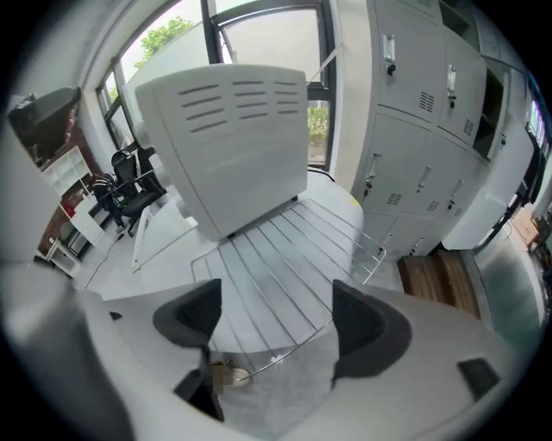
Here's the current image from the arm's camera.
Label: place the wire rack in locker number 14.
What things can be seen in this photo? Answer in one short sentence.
There is a white appliance with vents, a wire rack, a round white table, grey lockers, a black office chair and large windows.

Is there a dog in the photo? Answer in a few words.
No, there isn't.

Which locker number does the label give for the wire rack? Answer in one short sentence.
The label says the wire rack goes in locker number 14.

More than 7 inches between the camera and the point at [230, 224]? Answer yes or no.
Yes

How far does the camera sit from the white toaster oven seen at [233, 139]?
6.1 inches

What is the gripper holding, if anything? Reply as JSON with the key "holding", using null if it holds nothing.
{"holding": null}

